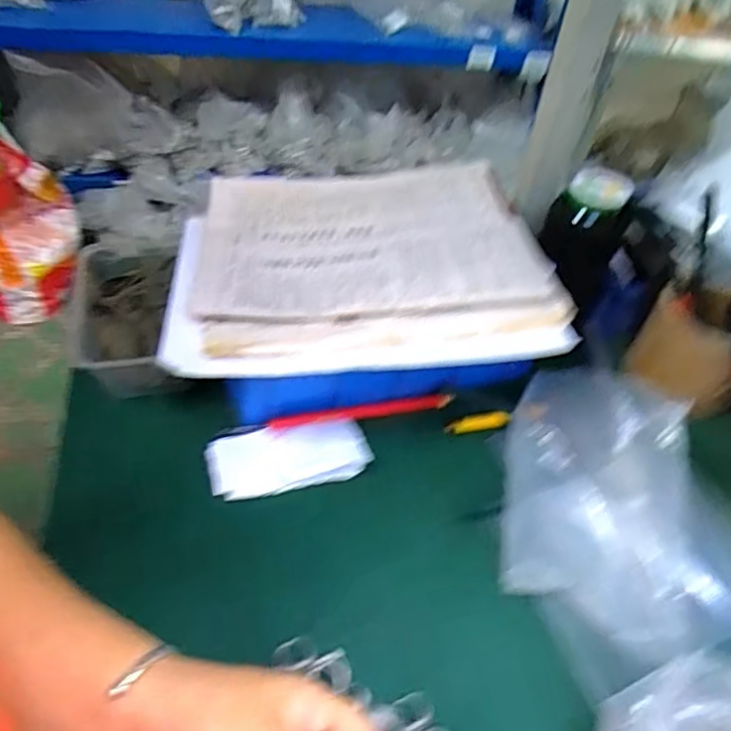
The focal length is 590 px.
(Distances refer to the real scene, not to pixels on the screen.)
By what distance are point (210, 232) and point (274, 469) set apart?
0.211 meters

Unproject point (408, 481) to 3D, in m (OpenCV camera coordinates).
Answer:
(0.034, 0.091, 0.464)

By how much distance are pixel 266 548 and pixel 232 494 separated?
0.049 meters

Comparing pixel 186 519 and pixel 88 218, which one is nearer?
pixel 186 519

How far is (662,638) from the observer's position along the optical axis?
0.398m

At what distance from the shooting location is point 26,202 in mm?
1669

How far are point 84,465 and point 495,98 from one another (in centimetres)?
169.5

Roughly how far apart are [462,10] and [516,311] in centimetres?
163.3

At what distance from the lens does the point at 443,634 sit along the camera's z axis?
1.266 feet

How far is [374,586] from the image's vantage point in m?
0.403

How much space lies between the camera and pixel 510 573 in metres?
0.395

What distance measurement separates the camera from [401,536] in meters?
0.432

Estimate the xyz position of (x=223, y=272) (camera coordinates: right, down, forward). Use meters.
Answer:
(-0.111, -0.073, 0.456)

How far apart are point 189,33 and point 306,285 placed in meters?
1.681

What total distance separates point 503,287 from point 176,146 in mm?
1807

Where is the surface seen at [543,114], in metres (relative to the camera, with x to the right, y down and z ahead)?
(0.154, -0.218, 0.500)

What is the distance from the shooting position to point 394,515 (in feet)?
1.455

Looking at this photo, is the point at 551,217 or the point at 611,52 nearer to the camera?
the point at 551,217

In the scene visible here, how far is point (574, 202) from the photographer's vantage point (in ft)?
1.608

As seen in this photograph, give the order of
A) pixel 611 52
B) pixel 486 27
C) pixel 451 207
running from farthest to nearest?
pixel 486 27 > pixel 611 52 > pixel 451 207

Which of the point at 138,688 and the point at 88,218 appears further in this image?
the point at 88,218

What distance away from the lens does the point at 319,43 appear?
1759 mm

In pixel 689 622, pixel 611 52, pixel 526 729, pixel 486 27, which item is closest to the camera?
pixel 526 729
